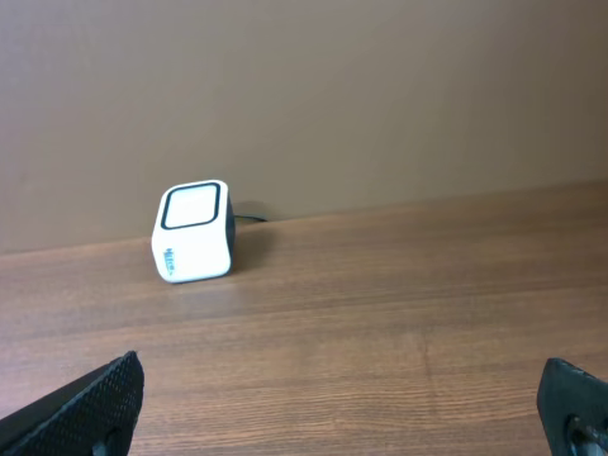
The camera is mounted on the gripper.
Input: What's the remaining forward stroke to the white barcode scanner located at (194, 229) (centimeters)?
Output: The white barcode scanner located at (194, 229) is 36.9 cm ahead.
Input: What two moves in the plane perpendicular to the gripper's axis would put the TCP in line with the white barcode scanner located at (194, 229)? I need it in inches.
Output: Aligning the claw with the white barcode scanner located at (194, 229) in the tool frame takes 6.9 in to the left and 5.3 in down.
